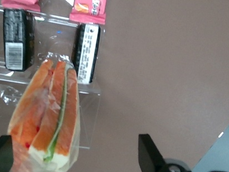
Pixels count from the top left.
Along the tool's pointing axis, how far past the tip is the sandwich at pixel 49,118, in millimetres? 20
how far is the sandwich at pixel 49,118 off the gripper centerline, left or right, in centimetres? left 2.4
